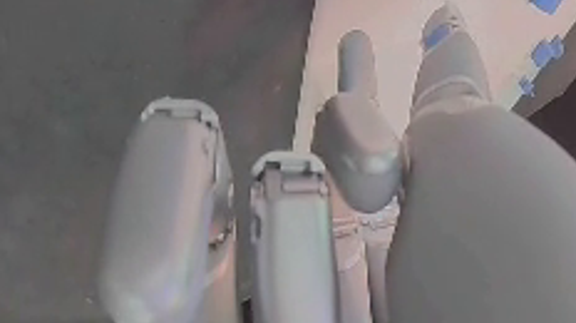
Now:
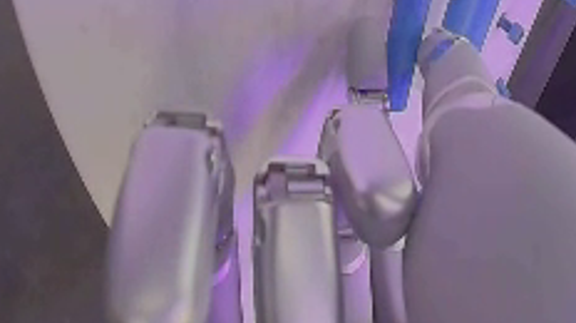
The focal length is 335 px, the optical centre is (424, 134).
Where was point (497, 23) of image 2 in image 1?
out of view
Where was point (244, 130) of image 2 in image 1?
out of view
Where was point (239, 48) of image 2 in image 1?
out of view
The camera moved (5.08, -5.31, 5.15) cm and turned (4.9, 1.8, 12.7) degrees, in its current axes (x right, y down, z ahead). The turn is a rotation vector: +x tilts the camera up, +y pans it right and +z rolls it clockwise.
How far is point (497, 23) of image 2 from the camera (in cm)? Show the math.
Same point in image 1: out of view, so can't triangulate
Depth by eye: about 24.9 cm
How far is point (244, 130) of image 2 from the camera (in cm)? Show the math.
Same point in image 1: out of view, so can't triangulate
Depth by eye: about 11.3 cm
